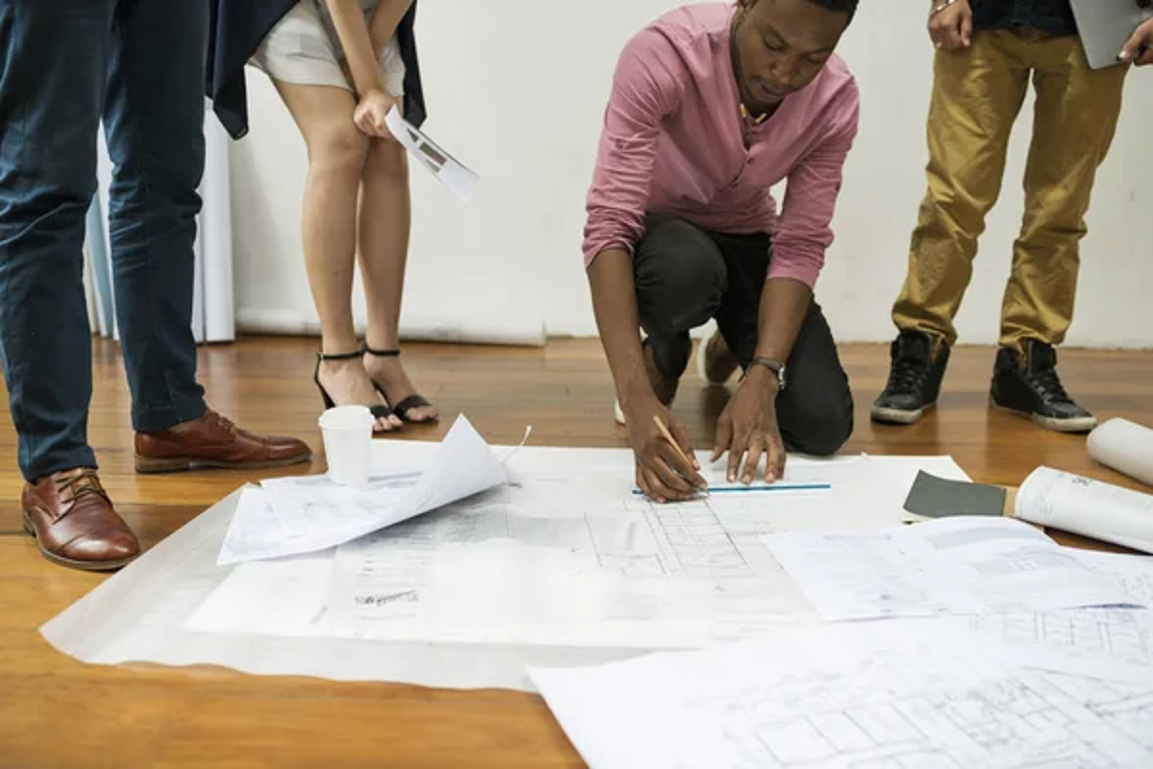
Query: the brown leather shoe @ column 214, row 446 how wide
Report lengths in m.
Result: Best guess: 0.08 m.
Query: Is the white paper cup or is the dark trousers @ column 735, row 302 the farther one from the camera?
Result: The farther one is the dark trousers.
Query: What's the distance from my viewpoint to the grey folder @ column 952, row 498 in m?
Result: About 2.47 m from the camera.
